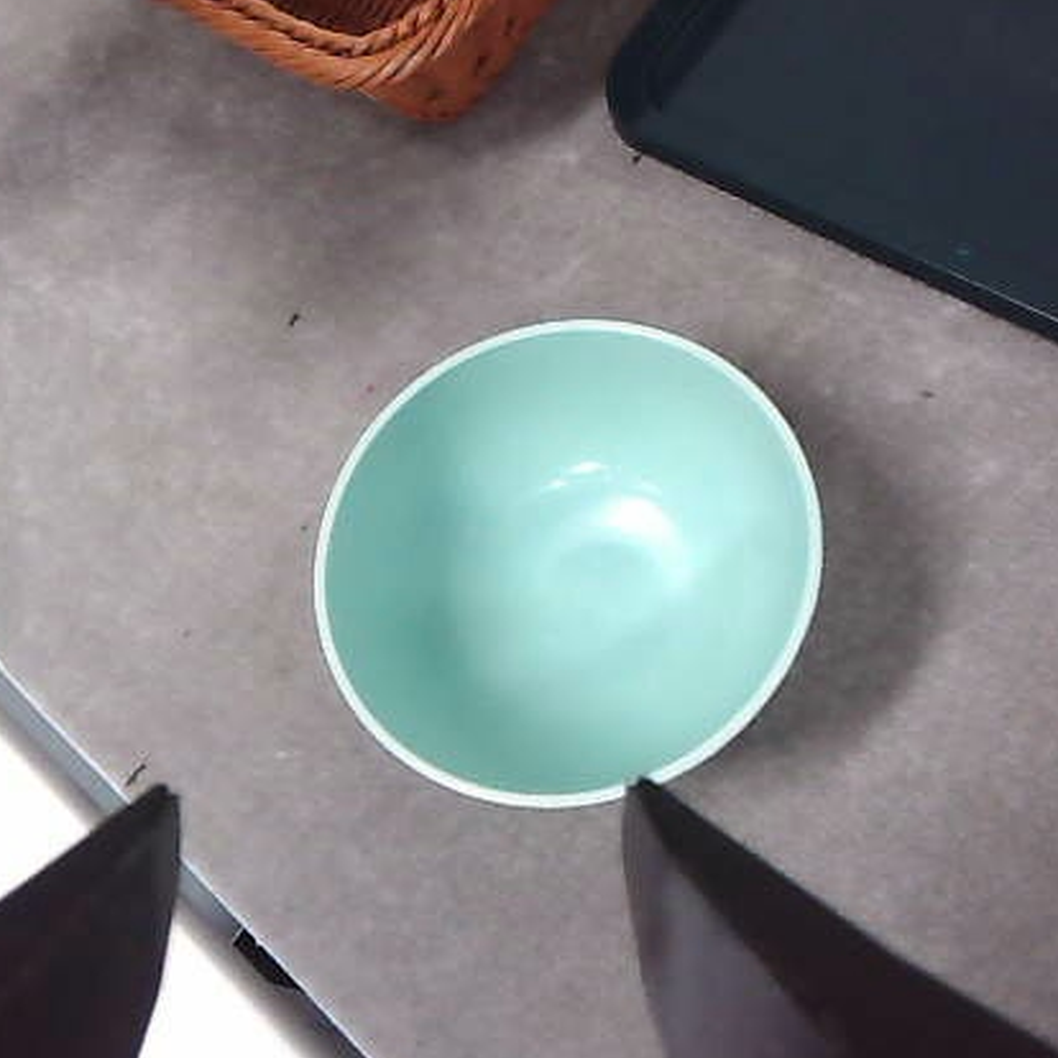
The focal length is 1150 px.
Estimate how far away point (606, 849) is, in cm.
29.5
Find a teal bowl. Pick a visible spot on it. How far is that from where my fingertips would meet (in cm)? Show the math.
Where the fingertips would meet: at (405, 820), depth ≈ 12.3 cm
Teal bowl: at (568, 560), depth ≈ 31.4 cm
Forward = object depth - fingertip depth = 31.4 - 12.3 = 19.1 cm
Right of the fingertips ≈ 4.6 cm
Down from the fingertips ≈ -2.5 cm
Straight-line distance = √(forward² + right² + down²) = √(19.1² + 4.6² + (-2.5)²) = 19.8 cm
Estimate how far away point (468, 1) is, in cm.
32.5
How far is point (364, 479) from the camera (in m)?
0.272
